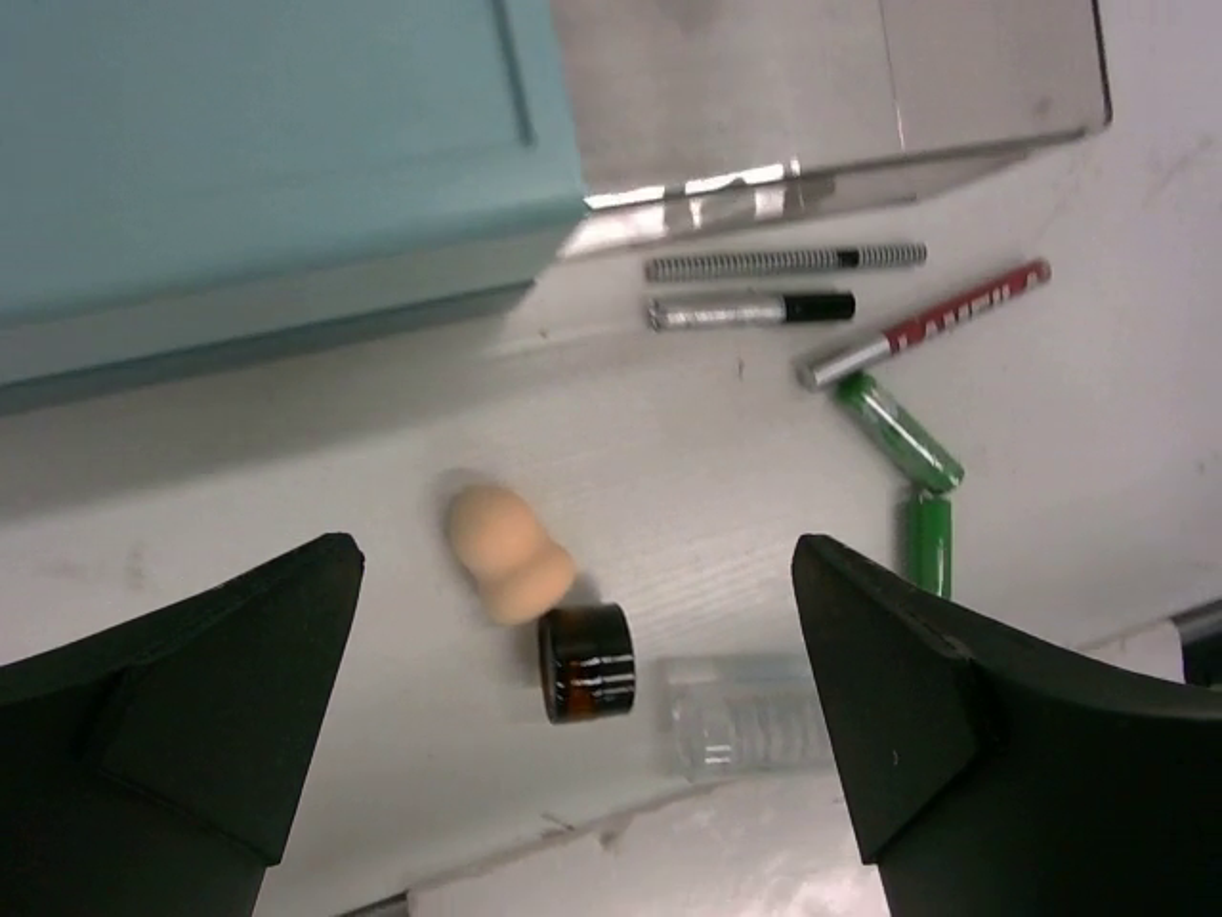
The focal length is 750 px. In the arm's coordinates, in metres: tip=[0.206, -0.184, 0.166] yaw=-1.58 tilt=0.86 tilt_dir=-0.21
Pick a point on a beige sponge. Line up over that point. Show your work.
Beige sponge: pixel (503, 556)
Spot straight below the gripper: (519, 491)
Error right in the picture ≈ -0.008 m
Error up in the picture ≈ -0.024 m
Picture right, in the arm's axes = (cos(yaw), sin(yaw)) = (cos(-1.58), sin(-1.58)) = (-0.009, -1.000)
Picture up, in the arm's axes = (-sin(yaw), cos(yaw)) = (1.000, -0.009)
Move = error right × picture right + error up × picture up = -0.008 × (-0.009, -1.000) + (-0.024) × (1.000, -0.009) = (-0.024, 0.008) m
Goal = tip + move = (0.206, -0.184) + (-0.024, 0.008) = (0.182, -0.176) m
Length of the move = √((-0.024)² + 0.008²) = 0.025 m
Lined up already (within 0.02 m)? 0.025 ≥ 0.02, so no
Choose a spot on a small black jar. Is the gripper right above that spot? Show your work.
Small black jar: pixel (587, 661)
Spot straight below the gripper: (519, 491)
Error right in the picture ≈ 0.022 m
Error up in the picture ≈ -0.064 m
Picture right, in the arm's axes = (cos(yaw), sin(yaw)) = (cos(-1.58), sin(-1.58)) = (-0.009, -1.000)
Picture up, in the arm's axes = (-sin(yaw), cos(yaw)) = (1.000, -0.009)
Move = error right × picture right + error up × picture up = 0.022 × (-0.009, -1.000) + (-0.064) × (1.000, -0.009) = (-0.064, -0.021) m
Goal = tip + move = (0.206, -0.184) + (-0.064, -0.021) = (0.142, -0.205) m
Length of the move = √((-0.064)² + (-0.021)²) = 0.067 m
Lined up (within 0.02 m)? 0.067 ≥ 0.02, so no
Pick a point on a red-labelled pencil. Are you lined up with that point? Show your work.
Red-labelled pencil: pixel (921, 325)
Spot straight below the gripper: (519, 491)
Error right in the picture ≈ 0.180 m
Error up in the picture ≈ 0.069 m
Picture right, in the arm's axes = (cos(yaw), sin(yaw)) = (cos(-1.58), sin(-1.58)) = (-0.009, -1.000)
Picture up, in the arm's axes = (-sin(yaw), cos(yaw)) = (1.000, -0.009)
Move = error right × picture right + error up × picture up = 0.180 × (-0.009, -1.000) + 0.069 × (1.000, -0.009) = (0.067, -0.181) m
Goal = tip + move = (0.206, -0.184) + (0.067, -0.181) = (0.273, -0.365) m
Length of the move = √(0.067² + (-0.181)²) = 0.193 m
Lined up (within 0.02 m)? 0.193 ≥ 0.02, so no
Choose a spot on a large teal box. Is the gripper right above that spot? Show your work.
Large teal box: pixel (268, 153)
Spot straight below the gripper: (519, 491)
Error right in the picture ≈ -0.058 m
Error up in the picture ≈ 0.075 m
Picture right, in the arm's axes = (cos(yaw), sin(yaw)) = (cos(-1.58), sin(-1.58)) = (-0.009, -1.000)
Picture up, in the arm's axes = (-sin(yaw), cos(yaw)) = (1.000, -0.009)
Move = error right × picture right + error up × picture up = -0.058 × (-0.009, -1.000) + 0.075 × (1.000, -0.009) = (0.076, 0.057) m
Goal = tip + move = (0.206, -0.184) + (0.076, 0.057) = (0.282, -0.127) m
Length of the move = √(0.076² + 0.057²) = 0.095 m
Lined up (within 0.02 m)? 0.095 ≥ 0.02, so no
